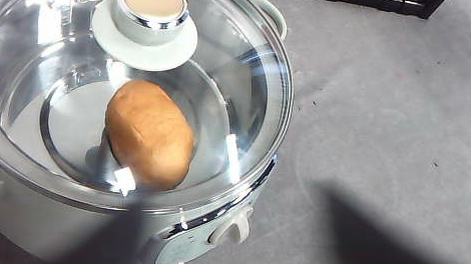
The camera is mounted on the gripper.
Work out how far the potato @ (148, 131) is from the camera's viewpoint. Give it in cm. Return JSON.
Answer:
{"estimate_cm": 33.9}
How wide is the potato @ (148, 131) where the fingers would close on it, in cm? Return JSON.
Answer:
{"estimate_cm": 8.3}
